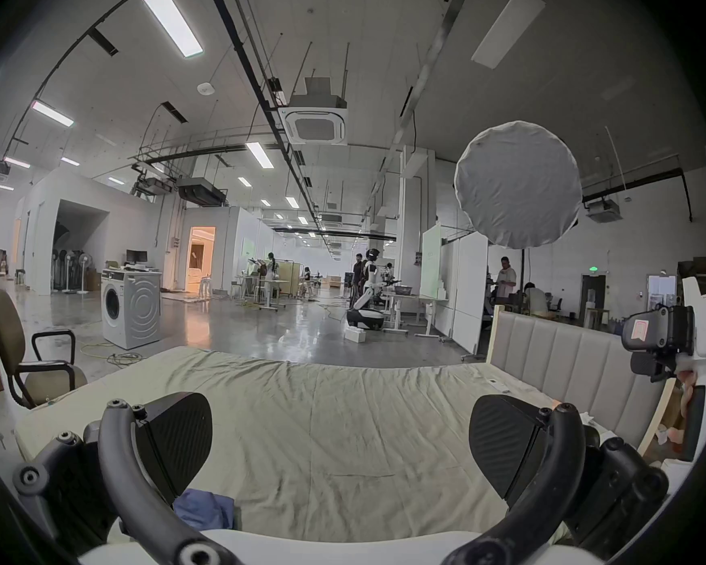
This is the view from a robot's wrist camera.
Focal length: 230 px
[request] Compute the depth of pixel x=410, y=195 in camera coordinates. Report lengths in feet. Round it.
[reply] 20 feet
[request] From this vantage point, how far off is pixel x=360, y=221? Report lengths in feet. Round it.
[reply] 27 feet
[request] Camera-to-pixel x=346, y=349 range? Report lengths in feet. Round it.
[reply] 10 feet
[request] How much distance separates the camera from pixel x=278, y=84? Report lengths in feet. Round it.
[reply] 12 feet
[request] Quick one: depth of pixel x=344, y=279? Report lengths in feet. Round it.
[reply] 25 feet
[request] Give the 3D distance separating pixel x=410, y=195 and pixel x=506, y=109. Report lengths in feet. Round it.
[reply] 12 feet
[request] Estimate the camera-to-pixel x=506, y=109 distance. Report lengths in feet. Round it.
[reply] 12 feet
